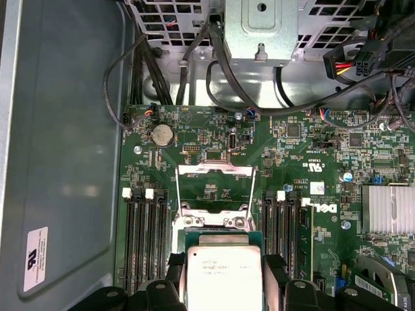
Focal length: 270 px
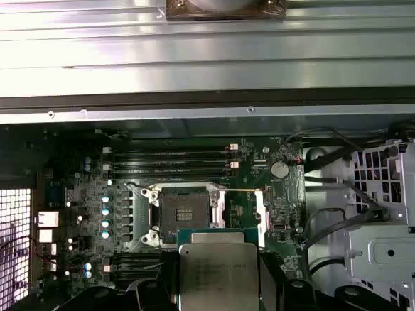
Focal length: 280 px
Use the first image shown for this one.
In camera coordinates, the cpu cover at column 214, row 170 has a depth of 25.0 centimetres.
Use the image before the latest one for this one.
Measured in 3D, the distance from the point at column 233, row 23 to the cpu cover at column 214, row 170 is 12.5 centimetres.
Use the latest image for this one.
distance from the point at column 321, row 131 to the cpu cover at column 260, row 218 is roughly 12.2 centimetres
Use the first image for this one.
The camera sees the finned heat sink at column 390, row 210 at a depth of 23.1 centimetres.
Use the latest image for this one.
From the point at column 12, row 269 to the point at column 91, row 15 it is 32.7 centimetres.
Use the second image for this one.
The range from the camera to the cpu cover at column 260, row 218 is 33.0 centimetres.
